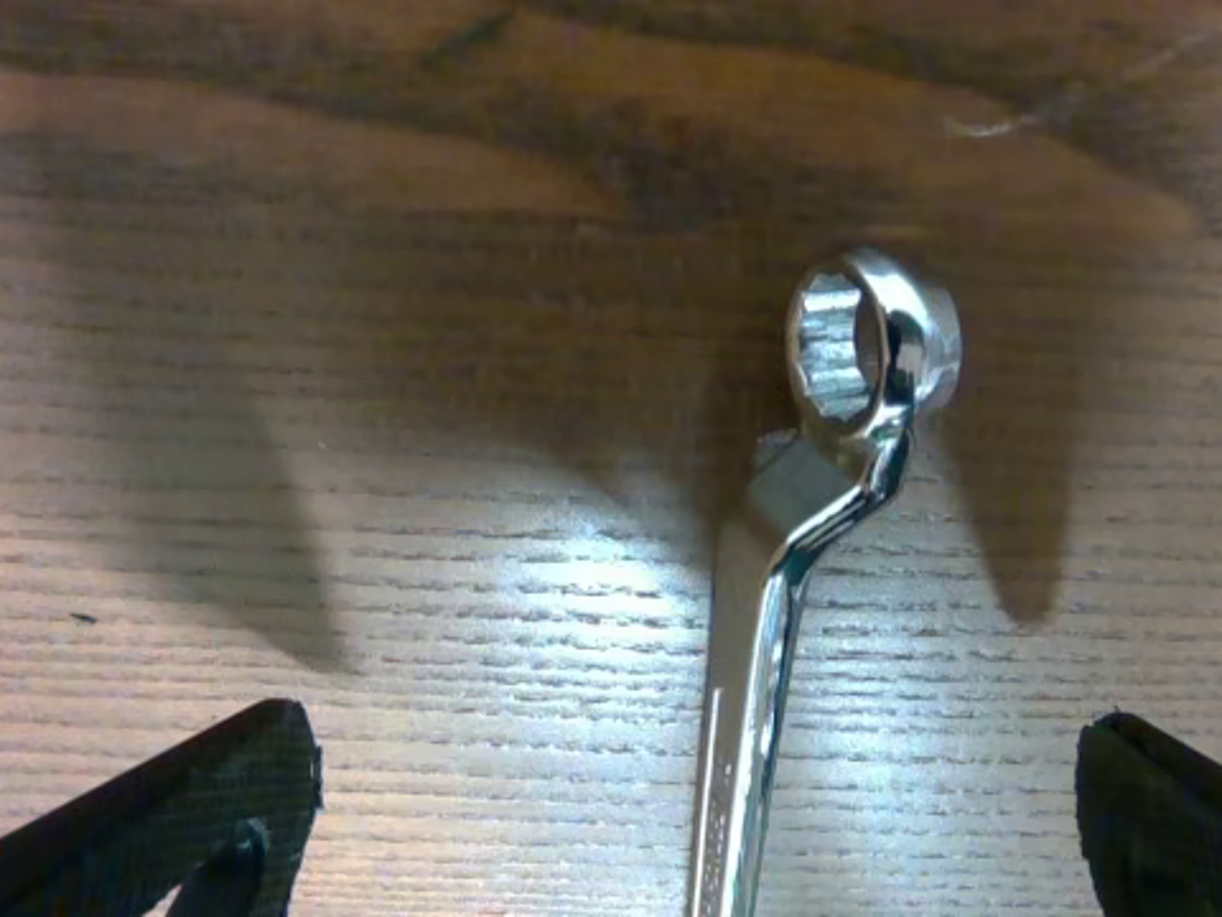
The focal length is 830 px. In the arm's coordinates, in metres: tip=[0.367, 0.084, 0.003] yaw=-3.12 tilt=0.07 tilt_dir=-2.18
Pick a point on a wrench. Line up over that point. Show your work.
Wrench: pixel (770, 612)
Spot straight below the gripper: (688, 672)
Gap right in the picture ≈ 0.010 m
Gap up in the picture ≈ 0.011 m
Picture right, in the arm's axes = (cos(yaw), sin(yaw)) = (cos(-3.12), sin(-3.12)) = (-1.000, -0.022)
Picture up, in the arm's axes = (-sin(yaw), cos(yaw)) = (0.022, -1.000)
Move = gap right * picture right + gap up * picture up = 0.010 * (-1.000, -0.022) + 0.011 * (0.022, -1.000) = (-0.010, -0.011) m
Target = tip + move = (0.367, 0.084) + (-0.010, -0.011) = (0.357, 0.073) m
Length of the move = sqrt((-0.010)^2 + (-0.011)^2) = 0.015 m
Lined up before the move (within 0.02 m)? 0.015 < 0.02, so yes
